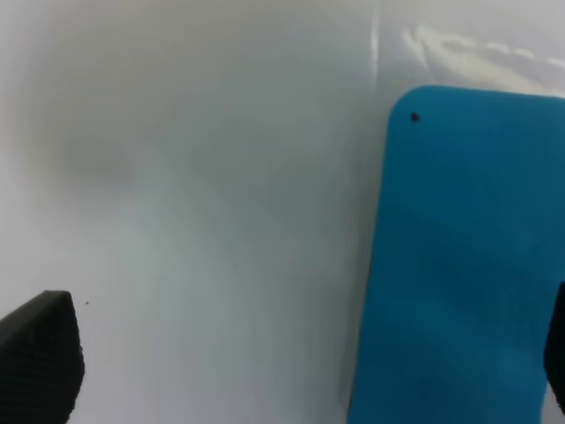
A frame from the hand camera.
Is the eraser higher or lower than the gripper's aim point in the wrist camera, and by what distance (centimetres)? up: 0.8 cm
How far forward until the jaws are level with the eraser (centimetres)? 2.2 cm
Which way is the eraser from the fingertips, left or right, and how far (centimetres)? right: 4.1 cm
